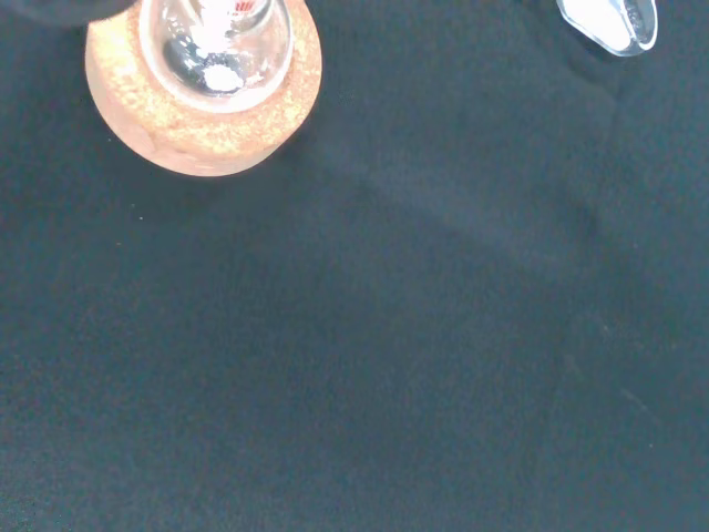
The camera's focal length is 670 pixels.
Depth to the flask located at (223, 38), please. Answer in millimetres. 217mm
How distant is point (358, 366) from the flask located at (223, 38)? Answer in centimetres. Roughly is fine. 13cm
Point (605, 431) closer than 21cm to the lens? no
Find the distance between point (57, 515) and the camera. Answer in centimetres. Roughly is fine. 22cm
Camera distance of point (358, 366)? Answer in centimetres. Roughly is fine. 27cm
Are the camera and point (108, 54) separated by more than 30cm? no
